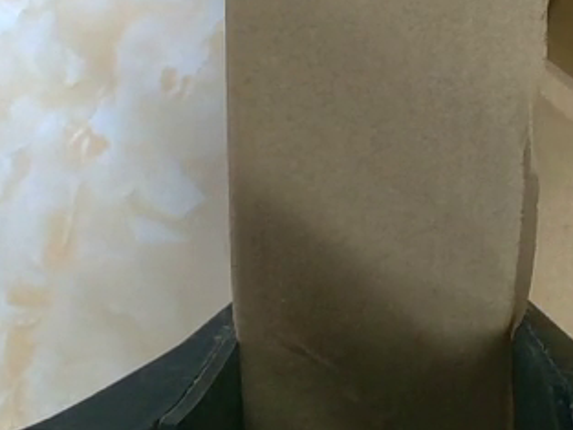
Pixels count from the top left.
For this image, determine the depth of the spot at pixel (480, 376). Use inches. 4
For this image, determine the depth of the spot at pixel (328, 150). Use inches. 4
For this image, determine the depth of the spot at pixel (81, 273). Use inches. 8
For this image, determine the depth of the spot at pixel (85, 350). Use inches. 8
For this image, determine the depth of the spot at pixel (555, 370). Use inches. 4
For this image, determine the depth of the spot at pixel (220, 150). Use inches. 8
